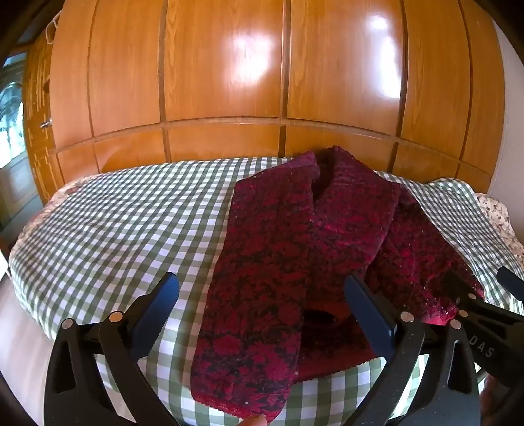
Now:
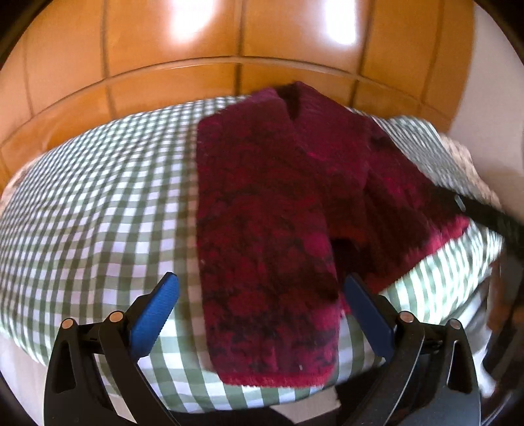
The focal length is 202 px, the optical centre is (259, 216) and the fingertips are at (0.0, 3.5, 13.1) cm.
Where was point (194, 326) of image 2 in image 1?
[187, 353]
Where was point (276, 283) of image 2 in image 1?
[249, 336]
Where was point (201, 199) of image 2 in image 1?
[221, 256]
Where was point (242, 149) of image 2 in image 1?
[265, 217]
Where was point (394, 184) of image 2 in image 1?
[412, 255]
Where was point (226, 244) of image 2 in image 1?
[226, 297]
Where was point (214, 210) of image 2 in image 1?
[227, 268]
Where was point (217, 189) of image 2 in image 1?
[236, 250]
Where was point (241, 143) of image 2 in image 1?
[266, 211]
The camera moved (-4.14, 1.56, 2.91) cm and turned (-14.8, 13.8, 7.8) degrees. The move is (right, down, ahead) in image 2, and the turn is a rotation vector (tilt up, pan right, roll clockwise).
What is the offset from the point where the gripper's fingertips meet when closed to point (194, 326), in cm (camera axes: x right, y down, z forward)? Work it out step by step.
Match in image 1: (187, 353)
Lens distortion: noticeable, but triangulation still works here
With the camera's turn undone = (187, 353) rotated by (14.8, -13.8, -7.8) degrees = (157, 307)
Shift in x = 157 - 194 = -37 px
Pixels from centre = 157 - 259 = -102 px
Depth = (focal length * move right - pixels from centre * move ahead) / shift = (202 * (-4.14) - (-102) * 2.91) / (-37) = (-836.28 - (-296.82)) / (-37) = -539.46 / (-37) = 14.6 cm
Right of the camera ~ -5.5 cm
Down from the camera ~ 9.3 cm
Offset = (right, down, depth) - fingertips = (-5.5, 9.3, 14.6) - (0.0, 3.5, 13.1) = (-5.5, 5.8, 1.5) cm
Between the fingers? no
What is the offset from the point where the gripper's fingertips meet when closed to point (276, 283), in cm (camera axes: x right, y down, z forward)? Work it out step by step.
Match in image 1: (249, 336)
Lens distortion: noticeable, but triangulation still works here
With the camera's turn undone = (249, 336) rotated by (14.8, -13.8, -7.8) degrees = (215, 279)
Shift in x = 215 - 276 = -61 px
Pixels from centre = 215 - 259 = -44 px
Depth = (focal length * move right - pixels from centre * move ahead) / shift = (202 * (-4.14) - (-44) * 2.91) / (-61) = (-836.28 - (-128.04)) / (-61) = -708.24 / (-61) = 11.6 cm
Right of the camera ~ 1.0 cm
Down from the camera ~ 4.0 cm
Offset = (right, down, depth) - fingertips = (1.0, 4.0, 11.6) - (0.0, 3.5, 13.1) = (1.0, 0.5, -1.5) cm
Between the fingers? yes
